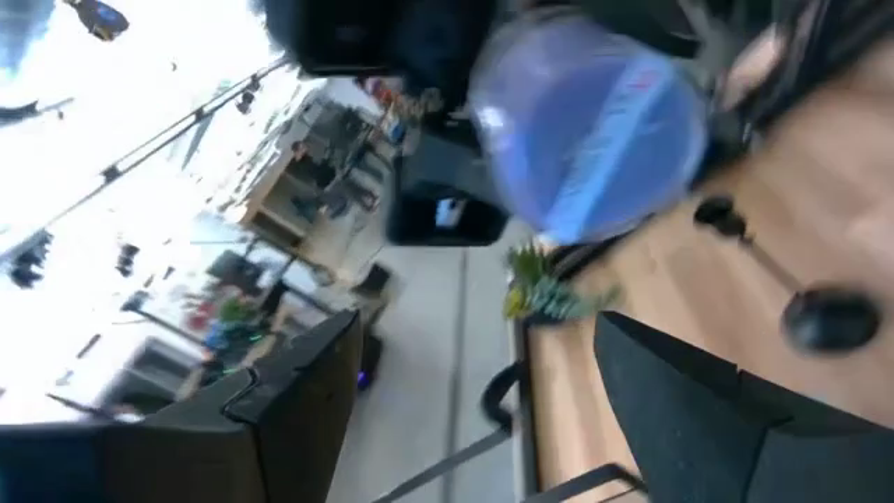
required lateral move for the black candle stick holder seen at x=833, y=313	right
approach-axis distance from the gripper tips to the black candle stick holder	25 centimeters
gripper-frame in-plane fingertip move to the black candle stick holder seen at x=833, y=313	right 32 centimeters, then down 12 centimeters
